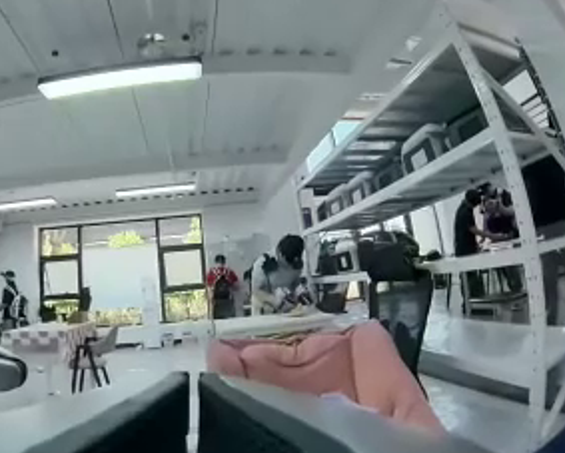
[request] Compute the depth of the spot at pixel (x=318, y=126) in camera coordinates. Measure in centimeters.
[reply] 355.4 centimeters, roughly.
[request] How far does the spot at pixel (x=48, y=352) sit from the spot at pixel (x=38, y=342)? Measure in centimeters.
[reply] I'd say 12.3 centimeters.
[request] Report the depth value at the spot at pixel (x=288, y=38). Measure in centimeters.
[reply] Somewhere near 233.1 centimeters.
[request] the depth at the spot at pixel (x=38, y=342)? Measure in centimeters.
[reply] Looks like 184.9 centimeters.
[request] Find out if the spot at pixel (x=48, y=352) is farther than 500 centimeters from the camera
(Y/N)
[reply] N.
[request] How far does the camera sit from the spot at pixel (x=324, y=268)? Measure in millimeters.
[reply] It's 2705 millimeters away.
